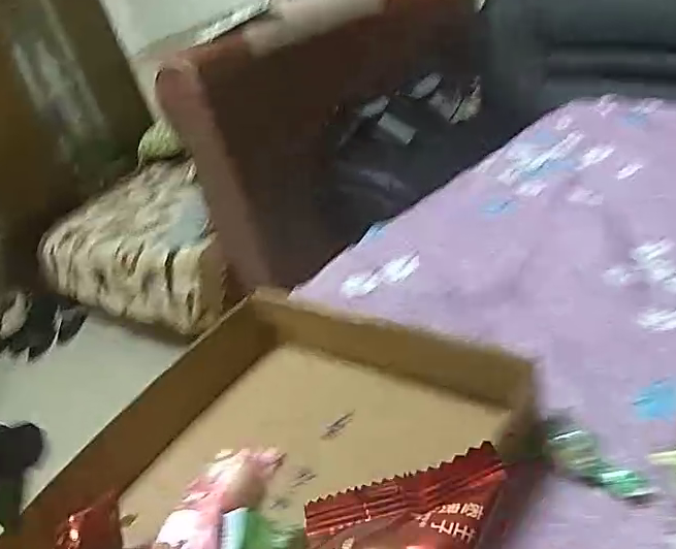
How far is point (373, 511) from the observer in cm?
11.5

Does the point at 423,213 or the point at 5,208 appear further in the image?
the point at 5,208

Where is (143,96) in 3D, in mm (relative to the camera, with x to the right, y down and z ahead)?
(-1052, -1018, 3307)

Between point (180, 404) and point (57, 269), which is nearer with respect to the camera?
point (180, 404)

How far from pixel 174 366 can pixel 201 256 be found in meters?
1.327

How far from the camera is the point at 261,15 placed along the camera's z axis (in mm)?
1372

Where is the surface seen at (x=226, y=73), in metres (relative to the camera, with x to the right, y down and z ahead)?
(-0.234, -0.435, 1.295)

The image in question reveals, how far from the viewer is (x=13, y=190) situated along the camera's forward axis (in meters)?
2.872

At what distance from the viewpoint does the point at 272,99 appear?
138.7cm

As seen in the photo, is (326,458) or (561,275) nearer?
(326,458)

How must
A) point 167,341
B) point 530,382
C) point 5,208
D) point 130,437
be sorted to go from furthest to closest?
point 5,208
point 167,341
point 130,437
point 530,382

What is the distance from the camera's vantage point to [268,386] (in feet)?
1.256

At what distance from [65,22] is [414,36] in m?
2.172

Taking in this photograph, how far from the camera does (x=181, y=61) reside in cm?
127.0

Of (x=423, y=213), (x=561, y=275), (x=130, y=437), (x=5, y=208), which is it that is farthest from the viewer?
(x=5, y=208)

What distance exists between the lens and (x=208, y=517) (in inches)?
10.78

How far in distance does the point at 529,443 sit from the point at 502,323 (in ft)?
0.341

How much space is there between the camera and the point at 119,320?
2567mm

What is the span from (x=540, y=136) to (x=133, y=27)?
305.0 centimetres

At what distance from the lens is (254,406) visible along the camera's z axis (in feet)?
1.219

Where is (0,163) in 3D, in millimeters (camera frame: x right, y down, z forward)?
(-1649, -629, 2810)

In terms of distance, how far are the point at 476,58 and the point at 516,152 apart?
1.182 metres

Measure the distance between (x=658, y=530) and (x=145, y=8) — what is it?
332.2cm
